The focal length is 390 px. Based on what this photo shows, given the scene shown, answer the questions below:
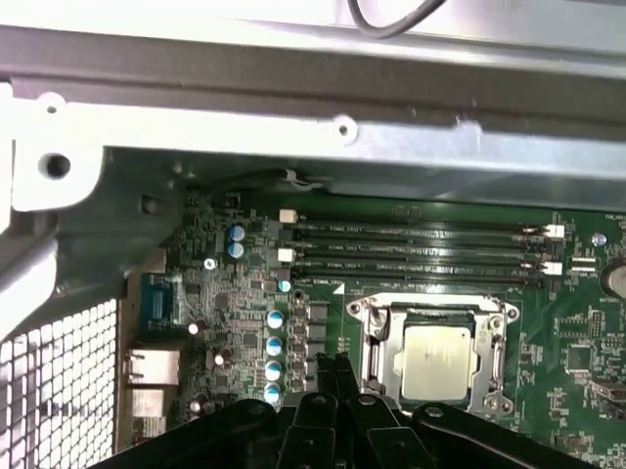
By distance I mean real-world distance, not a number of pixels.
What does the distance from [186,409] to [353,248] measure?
13.2 cm

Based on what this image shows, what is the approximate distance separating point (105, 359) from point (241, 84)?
15.1cm

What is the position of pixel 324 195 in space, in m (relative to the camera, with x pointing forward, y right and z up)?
(0.213, 0.007, 0.025)

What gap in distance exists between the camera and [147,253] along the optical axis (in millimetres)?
157

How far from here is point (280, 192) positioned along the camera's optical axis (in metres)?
0.218

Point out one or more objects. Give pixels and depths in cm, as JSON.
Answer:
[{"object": "grey case wall", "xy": [293, 127], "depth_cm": 7.0}, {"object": "socket", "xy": [377, 343], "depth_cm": 22.2}, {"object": "cpu", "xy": [437, 358], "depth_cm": 22.1}]

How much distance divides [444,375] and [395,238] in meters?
0.083

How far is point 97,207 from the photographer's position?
97 mm

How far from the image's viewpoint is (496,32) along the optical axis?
0.255 meters

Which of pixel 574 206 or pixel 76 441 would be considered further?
pixel 574 206

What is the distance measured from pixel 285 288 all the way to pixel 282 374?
5.1 cm

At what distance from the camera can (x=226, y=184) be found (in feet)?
0.627

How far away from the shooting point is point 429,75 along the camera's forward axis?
0.069m

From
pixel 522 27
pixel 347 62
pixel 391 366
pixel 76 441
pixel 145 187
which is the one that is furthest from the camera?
pixel 522 27

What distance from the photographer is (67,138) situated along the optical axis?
2.66 inches

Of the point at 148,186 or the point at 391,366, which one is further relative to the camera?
the point at 391,366

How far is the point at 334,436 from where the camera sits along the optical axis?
8.7 centimetres

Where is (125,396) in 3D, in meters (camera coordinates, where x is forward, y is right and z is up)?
(0.188, -0.091, -0.076)
